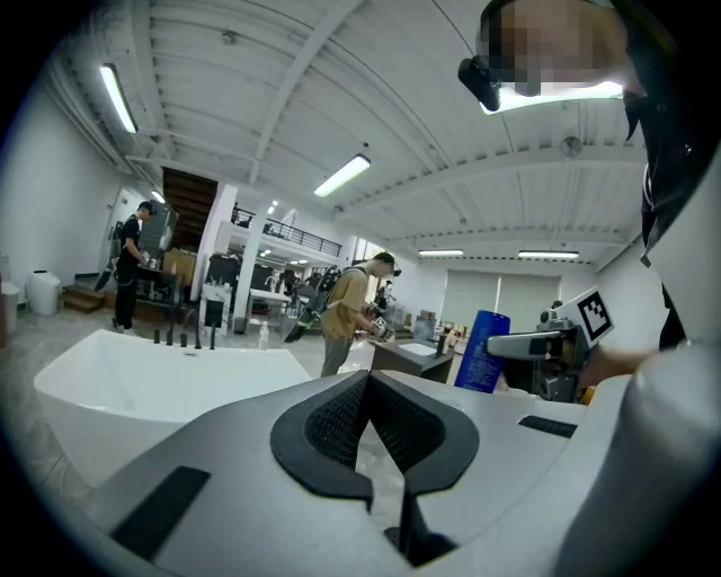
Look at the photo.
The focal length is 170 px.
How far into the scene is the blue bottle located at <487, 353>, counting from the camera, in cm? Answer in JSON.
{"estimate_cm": 18.6}

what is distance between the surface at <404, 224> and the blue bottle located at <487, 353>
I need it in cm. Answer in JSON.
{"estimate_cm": 380.4}

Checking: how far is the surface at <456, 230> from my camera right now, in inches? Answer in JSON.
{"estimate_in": 127.9}

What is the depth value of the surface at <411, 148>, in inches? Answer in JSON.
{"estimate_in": 61.5}

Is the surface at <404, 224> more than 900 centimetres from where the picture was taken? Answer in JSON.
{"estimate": false}

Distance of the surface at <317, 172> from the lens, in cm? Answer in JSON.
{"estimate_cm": 230.3}

